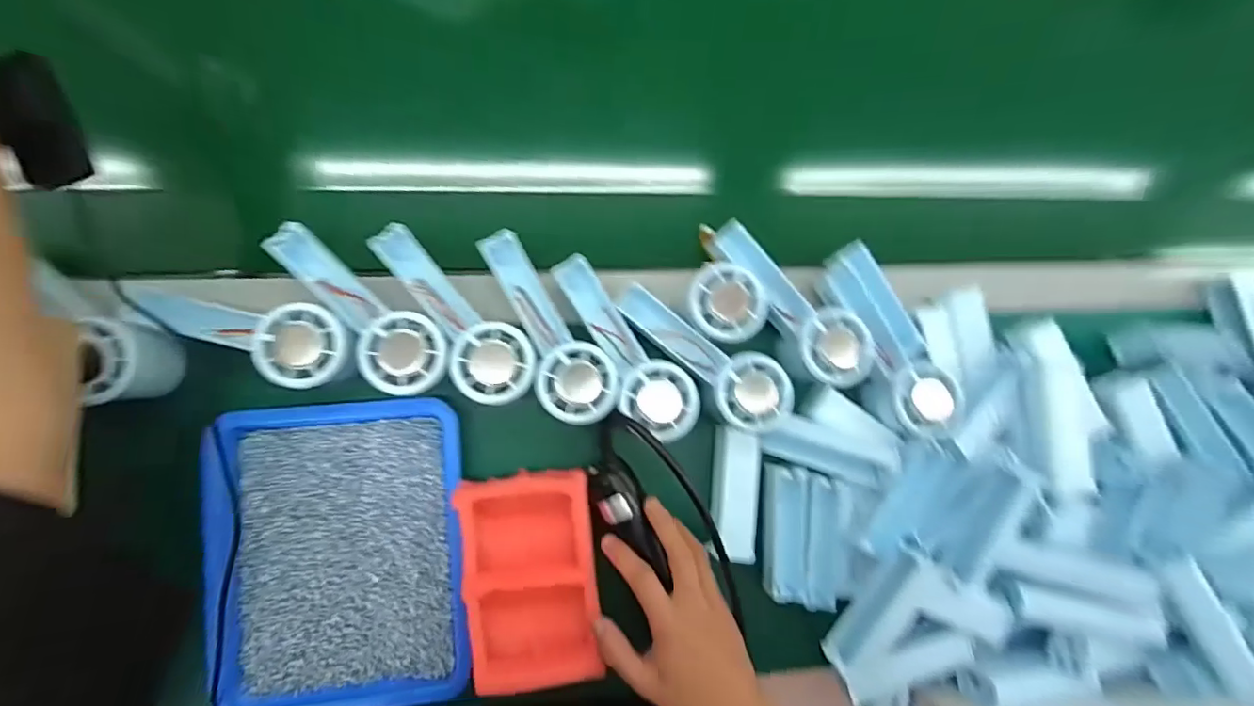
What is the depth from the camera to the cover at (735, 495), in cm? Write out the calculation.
Opposite edges: (739, 429), (730, 559)
True size across the view ≈ 10.4 cm
Size in the image = sqrt((739 - 730)^2 + (559 - 429)^2) = 130 px
Focal length ≈ 540 px
Depth = focal length * true size / size in the image = 540 * 10.4 / 130 = 43.2 cm
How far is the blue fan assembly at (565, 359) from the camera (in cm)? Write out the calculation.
Opposite edges: (476, 243), (608, 415)
True size across the view ≈ 15.8 cm
Size in the image = sqrt((608 - 476)^2 + (415 - 243)^2) = 217 px
Depth = focal length * true size / size in the image = 540 * 15.8 / 217 = 39.3 cm
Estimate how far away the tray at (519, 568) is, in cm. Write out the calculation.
Opposite edges: (517, 474), (540, 690)
True size across the view ≈ 16.0 cm
Size in the image = sqrt((540 - 517)^2 + (690 - 474)^2) = 217 px
Depth = focal length * true size / size in the image = 540 * 16.0 / 217 = 39.8 cm
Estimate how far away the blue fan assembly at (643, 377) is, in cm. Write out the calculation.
Opposite edges: (550, 271), (691, 430)
True size across the view ≈ 15.6 cm
Size in the image = sqrt((691 - 550)^2 + (430 - 271)^2) = 213 px
Depth = focal length * true size / size in the image = 540 * 15.6 / 213 = 39.5 cm
